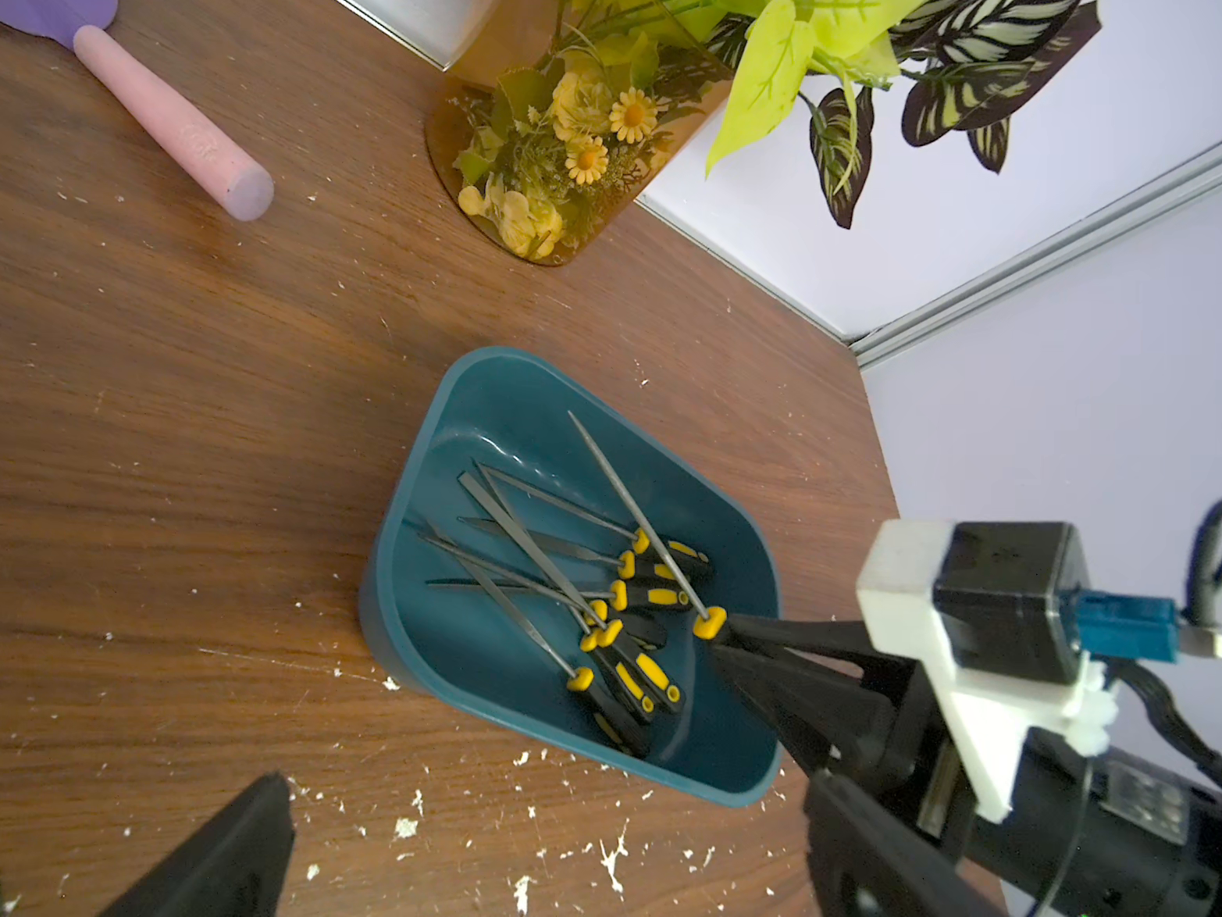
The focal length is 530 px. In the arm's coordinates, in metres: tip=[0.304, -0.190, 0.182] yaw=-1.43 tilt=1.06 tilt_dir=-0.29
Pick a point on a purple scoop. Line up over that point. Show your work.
Purple scoop: pixel (58, 16)
Where the gripper would land: (303, 774)
Gap right in the picture ≈ -0.166 m
Gap up in the picture ≈ 0.298 m
Picture right, in the arm's axes = (cos(yaw), sin(yaw)) = (cos(-1.43), sin(-1.43)) = (0.140, -0.990)
Picture up, in the arm's axes = (-sin(yaw), cos(yaw)) = (0.990, 0.140)
Move = gap right · picture right + gap up · picture up = -0.166 · (0.140, -0.990) + 0.298 · (0.990, 0.140) = (0.272, 0.206) m
Goal = tip + move = (0.304, -0.190) + (0.272, 0.206) = (0.576, 0.016) m
Distance to move = √(0.272² + 0.206²) = 0.341 m
Lined up before the move (within 0.02 m)? 0.341 ≥ 0.02, so no
